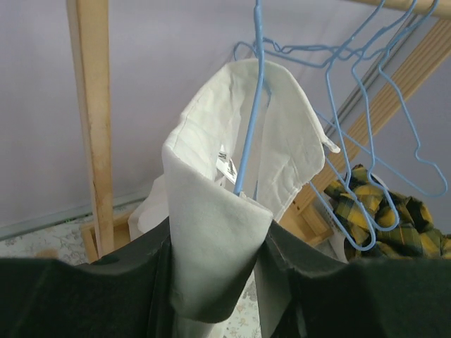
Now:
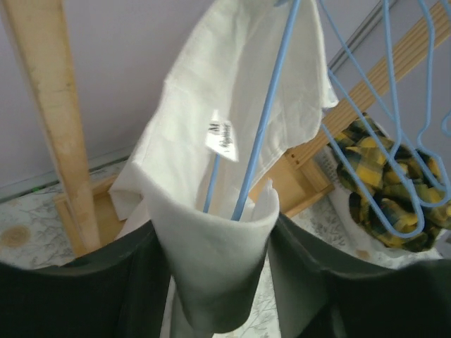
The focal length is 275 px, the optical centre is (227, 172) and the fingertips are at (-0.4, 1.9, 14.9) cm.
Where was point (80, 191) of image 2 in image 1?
[105, 201]
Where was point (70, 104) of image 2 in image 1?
[106, 138]
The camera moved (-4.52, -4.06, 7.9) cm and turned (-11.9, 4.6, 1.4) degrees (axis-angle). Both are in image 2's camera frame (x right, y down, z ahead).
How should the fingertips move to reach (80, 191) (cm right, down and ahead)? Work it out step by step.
Same point in image 1: (105, 201)
Lens distortion: small
Corrected for the turn = (105, 201) rotated by (11.9, -4.6, -1.4) degrees = (78, 147)
Shift in y = 147 - 191 = -44 px
Pixels from centre = 147 - 172 = -25 px
Depth = (focal length * move down - pixels from centre * move ahead) / shift = (275 * (-4.06) - (-25) * 7.9) / (-44) = (-1116.5 - (-197.5)) / (-44) = -919 / (-44) = 20.9 cm
Right of the camera = (x - centre x) * depth / focal length = (80 - 227) * 20.9 / 275 = -11.2 cm
Down from the camera = (y - centre y) * depth / focal length = (191 - 172) * 20.9 / 275 = 1.4 cm
From the fingertips = (right, down, depth) - fingertips = (-11.2, 1.4, 20.9) - (-0.4, 1.9, 14.9) = (-10.8, -0.5, 6.0) cm
If I closed now, would that point be between the fingertips? no
